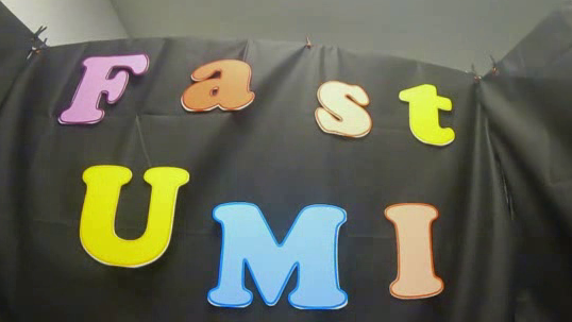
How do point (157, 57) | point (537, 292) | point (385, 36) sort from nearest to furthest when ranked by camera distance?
1. point (537, 292)
2. point (157, 57)
3. point (385, 36)

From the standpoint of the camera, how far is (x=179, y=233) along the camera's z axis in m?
0.863

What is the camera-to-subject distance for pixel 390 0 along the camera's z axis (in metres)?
2.251

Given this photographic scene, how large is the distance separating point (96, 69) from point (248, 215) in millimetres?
805

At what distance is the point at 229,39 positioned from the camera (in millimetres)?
1168

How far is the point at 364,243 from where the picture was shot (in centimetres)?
86.9

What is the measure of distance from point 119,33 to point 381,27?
2367 mm

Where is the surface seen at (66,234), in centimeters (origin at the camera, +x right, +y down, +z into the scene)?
(-64.4, 20.2, 81.8)

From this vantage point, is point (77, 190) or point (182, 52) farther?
point (182, 52)

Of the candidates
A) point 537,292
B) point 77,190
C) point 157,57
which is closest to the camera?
point 537,292

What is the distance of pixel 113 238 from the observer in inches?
32.35

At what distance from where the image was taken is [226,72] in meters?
1.103

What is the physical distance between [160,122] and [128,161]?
16.3 cm

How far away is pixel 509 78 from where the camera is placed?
103.4 centimetres

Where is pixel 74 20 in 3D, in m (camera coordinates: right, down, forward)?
(-1.816, -1.452, 2.258)

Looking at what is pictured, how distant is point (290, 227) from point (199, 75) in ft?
2.086

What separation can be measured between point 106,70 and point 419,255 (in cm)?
120.6

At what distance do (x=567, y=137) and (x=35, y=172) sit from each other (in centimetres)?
157.3

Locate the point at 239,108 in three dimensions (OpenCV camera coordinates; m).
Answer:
(-0.144, -0.186, 1.046)

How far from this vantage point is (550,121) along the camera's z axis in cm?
79.5

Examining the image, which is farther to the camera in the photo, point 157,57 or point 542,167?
point 157,57

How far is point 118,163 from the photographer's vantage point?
92.6 centimetres
